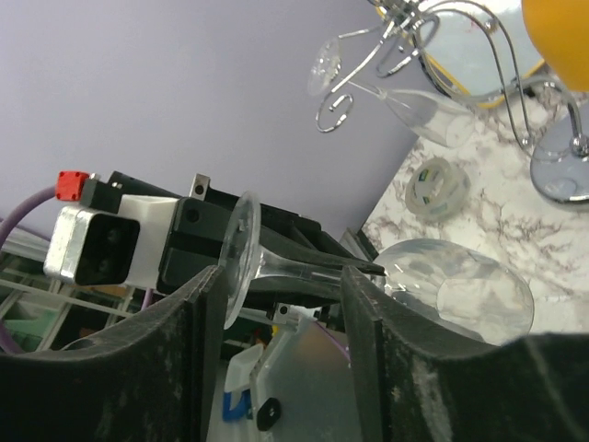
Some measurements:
The spot at (513, 78) is at a depth of 0.557m.
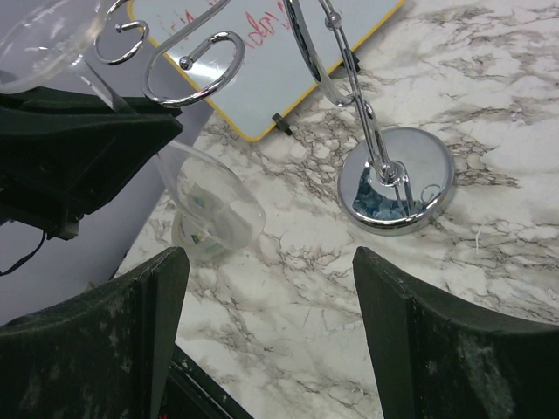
The spot at (514, 15) is at a depth of 0.460m.
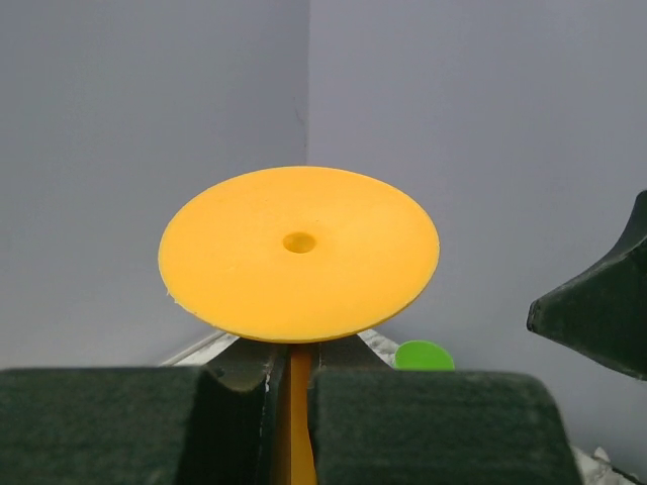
The spot at (410, 119) is at a depth of 0.657m.
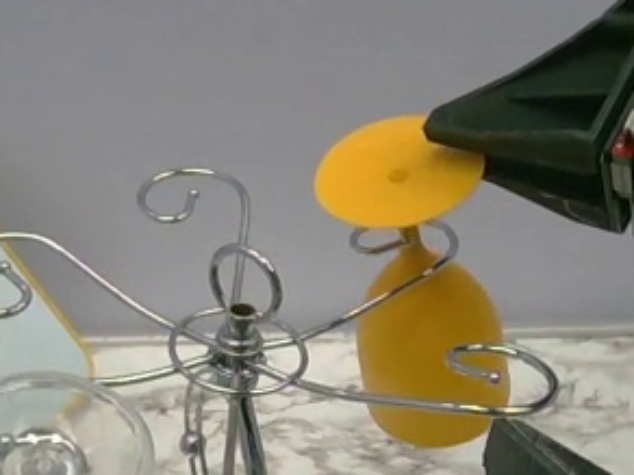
The spot at (574, 7) is at a depth of 0.750m.
